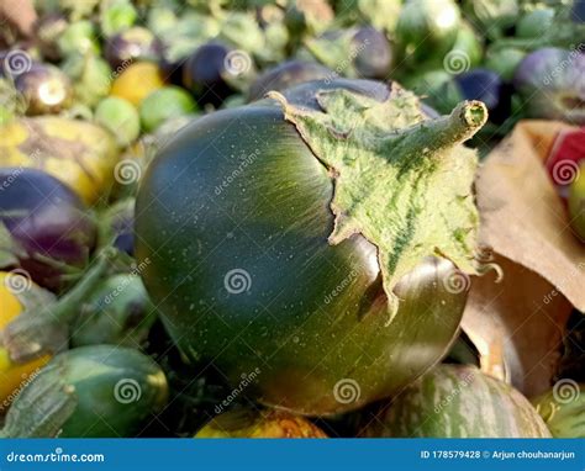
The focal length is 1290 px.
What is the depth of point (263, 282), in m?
0.34
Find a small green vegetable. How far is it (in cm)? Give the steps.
Position in the image: (165, 106)
Edges: (141, 117), (190, 95)
Size in pixels = sqrt((190 - 141)^2 + (117 - 95)^2) = 54 px
Real size: about 2.3 cm
Depth = focal length * real size / size in pixels = 1290 * 2.3 / 54 = 54.9 cm
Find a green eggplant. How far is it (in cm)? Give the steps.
Position in the image: (289, 253)
Edges: (136, 253), (474, 236)
Size in pixels = sqrt((474 - 136)^2 + (253 - 236)^2) = 338 px
Real size: about 9.0 cm
Depth = focal length * real size / size in pixels = 1290 * 9.0 / 338 = 34.3 cm
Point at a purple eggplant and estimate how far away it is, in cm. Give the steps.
Position in the image: (288, 77)
Edges: (249, 89), (332, 70)
Size in pixels = sqrt((332 - 249)^2 + (89 - 70)^2) = 85 px
Real size: about 3.1 cm
Depth = focal length * real size / size in pixels = 1290 * 3.1 / 85 = 47.0 cm
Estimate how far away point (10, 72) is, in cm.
55.8
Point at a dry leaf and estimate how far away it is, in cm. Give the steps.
Position in the image: (517, 326)
Edges: (496, 255), (535, 393)
Size in pixels = sqrt((535 - 496)^2 + (393 - 255)^2) = 143 px
Real size: about 4.5 cm
Depth = focal length * real size / size in pixels = 1290 * 4.5 / 143 = 40.6 cm
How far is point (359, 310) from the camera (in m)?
0.34
